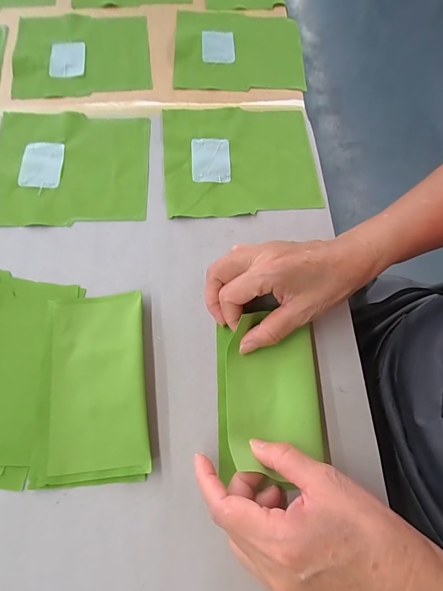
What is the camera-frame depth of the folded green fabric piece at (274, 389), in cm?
26.1
